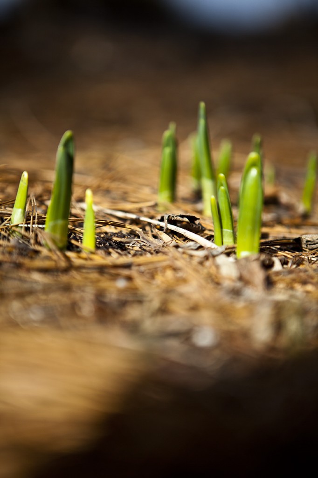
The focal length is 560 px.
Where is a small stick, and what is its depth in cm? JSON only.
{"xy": [163, 225], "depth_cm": 33.7}
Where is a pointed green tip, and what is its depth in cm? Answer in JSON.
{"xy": [20, 200], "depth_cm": 31.5}
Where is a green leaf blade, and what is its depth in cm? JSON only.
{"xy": [61, 193], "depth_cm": 29.1}
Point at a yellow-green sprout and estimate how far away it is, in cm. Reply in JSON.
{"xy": [89, 224], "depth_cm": 30.0}
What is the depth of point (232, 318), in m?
0.262
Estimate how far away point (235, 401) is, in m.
0.256
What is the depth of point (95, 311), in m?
0.268
